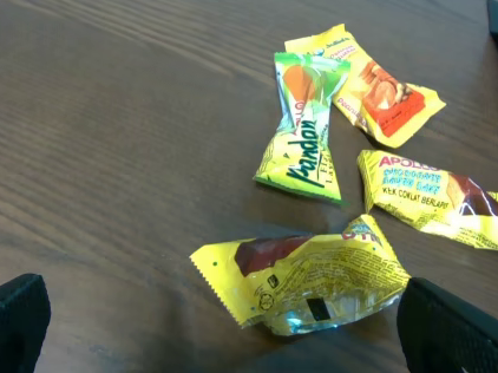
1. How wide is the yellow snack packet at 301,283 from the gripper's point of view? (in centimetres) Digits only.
4.6
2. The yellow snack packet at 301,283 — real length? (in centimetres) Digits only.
9.2
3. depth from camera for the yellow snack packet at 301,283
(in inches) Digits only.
7.1
